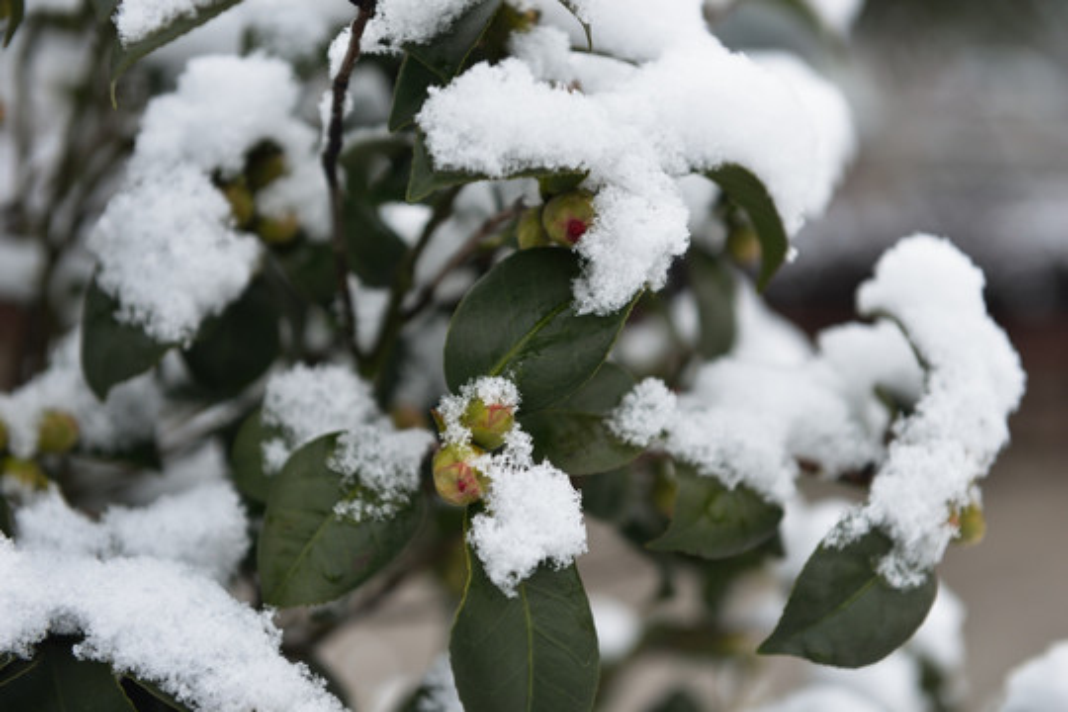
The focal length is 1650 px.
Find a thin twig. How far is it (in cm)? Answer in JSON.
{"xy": [461, 258], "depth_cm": 65.1}
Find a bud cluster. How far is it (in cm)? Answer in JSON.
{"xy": [471, 438], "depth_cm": 54.3}
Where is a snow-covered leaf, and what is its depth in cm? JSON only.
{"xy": [849, 608], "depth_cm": 57.3}
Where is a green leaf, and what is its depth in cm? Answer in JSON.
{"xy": [529, 329], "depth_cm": 54.7}
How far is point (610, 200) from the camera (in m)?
0.540
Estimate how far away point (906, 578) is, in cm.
58.4
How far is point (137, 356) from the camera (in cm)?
61.8
